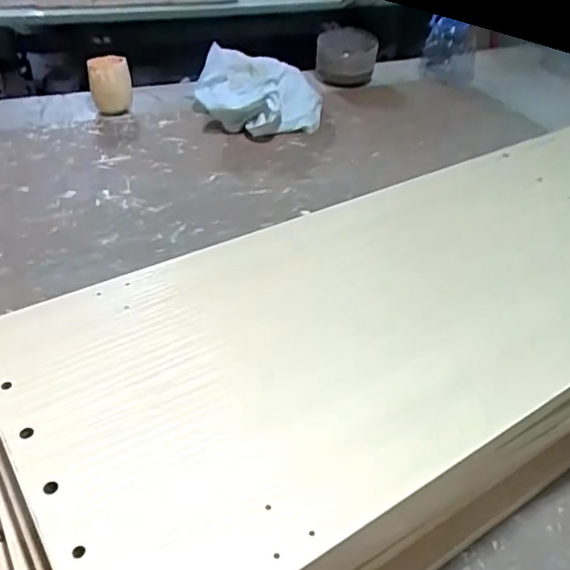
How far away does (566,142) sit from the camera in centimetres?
52.0

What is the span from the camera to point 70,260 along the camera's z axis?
627mm

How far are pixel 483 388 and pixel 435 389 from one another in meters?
0.03

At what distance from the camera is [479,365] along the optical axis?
308 mm

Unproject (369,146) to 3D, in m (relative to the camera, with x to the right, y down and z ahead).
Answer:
(0.120, -0.195, 0.843)

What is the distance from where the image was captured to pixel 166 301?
13.21 inches

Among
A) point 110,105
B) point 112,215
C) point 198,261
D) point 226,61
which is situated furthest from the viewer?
point 110,105

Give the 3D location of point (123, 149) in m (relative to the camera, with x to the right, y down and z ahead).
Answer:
(-0.222, -0.187, 0.824)

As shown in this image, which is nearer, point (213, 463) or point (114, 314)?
point (213, 463)

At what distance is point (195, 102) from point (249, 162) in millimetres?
255

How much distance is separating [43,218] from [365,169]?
0.43 metres

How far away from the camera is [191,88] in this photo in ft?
3.15

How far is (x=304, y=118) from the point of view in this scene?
873 millimetres

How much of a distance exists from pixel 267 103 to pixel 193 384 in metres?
0.62

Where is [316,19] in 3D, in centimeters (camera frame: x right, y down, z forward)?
(9.3, -78.7, 177.3)

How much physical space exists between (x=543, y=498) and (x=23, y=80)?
2.42 meters

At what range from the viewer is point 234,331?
315 millimetres

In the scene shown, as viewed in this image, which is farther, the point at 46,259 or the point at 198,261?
the point at 46,259

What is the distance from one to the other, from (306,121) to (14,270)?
467 mm

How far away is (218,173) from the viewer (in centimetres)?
78.2

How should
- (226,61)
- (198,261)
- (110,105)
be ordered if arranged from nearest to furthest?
(198,261) < (226,61) < (110,105)

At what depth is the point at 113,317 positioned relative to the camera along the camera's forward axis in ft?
1.07

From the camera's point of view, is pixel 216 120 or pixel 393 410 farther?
pixel 216 120
